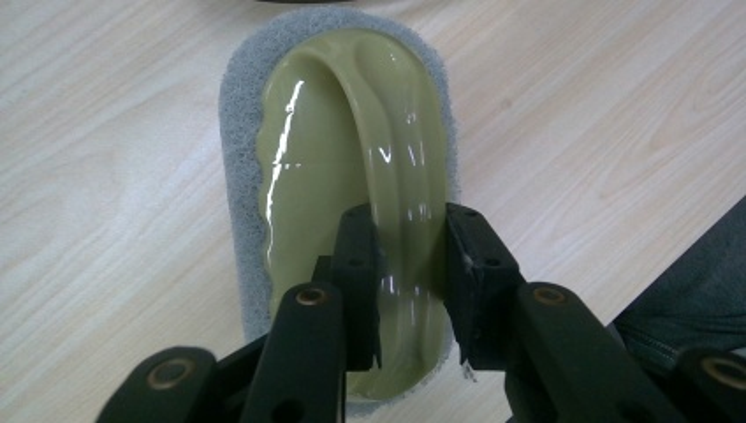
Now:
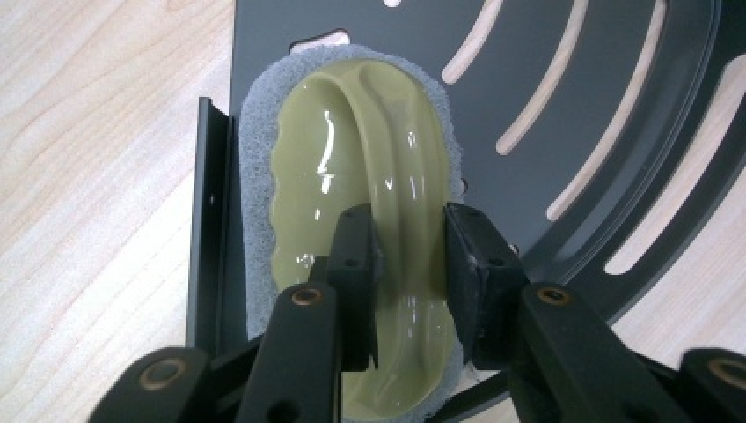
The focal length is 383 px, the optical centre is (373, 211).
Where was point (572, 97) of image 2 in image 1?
out of view
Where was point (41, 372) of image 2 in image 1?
out of view
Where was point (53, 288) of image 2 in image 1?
out of view
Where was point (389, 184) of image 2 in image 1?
moved
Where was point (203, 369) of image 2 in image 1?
on the gripper
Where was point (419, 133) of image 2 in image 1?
moved
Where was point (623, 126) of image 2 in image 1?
out of view
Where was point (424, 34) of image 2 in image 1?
out of view
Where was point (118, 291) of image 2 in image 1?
out of view
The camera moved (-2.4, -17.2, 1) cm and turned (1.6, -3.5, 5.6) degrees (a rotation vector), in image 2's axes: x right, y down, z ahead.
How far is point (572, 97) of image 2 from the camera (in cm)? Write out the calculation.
Match in image 1: out of view, so can't triangulate
Depth: about 17.7 cm
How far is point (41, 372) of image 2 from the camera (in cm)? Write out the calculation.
Match in image 1: out of view, so can't triangulate
Depth: about 15.4 cm
